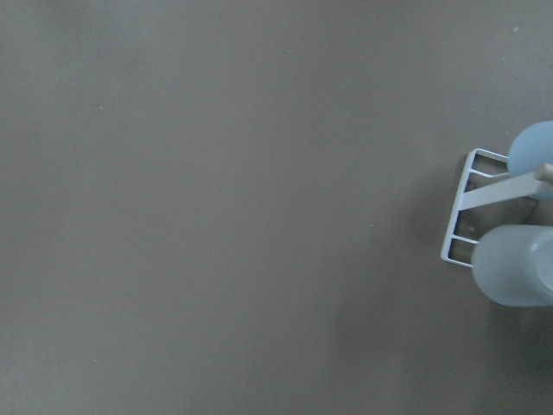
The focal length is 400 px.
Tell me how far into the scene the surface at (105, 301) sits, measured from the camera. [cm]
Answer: The surface at (105, 301) sits about 45.1 centimetres away.
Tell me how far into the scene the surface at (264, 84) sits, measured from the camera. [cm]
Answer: The surface at (264, 84) sits about 48.3 centimetres away.
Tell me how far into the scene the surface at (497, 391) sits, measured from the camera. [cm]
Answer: The surface at (497, 391) sits about 43.5 centimetres away.
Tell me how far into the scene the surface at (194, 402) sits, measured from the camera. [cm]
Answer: The surface at (194, 402) sits about 43.6 centimetres away.
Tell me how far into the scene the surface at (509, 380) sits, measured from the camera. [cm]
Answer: The surface at (509, 380) sits about 43.6 centimetres away.
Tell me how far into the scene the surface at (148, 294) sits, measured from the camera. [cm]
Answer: The surface at (148, 294) sits about 45.1 centimetres away.
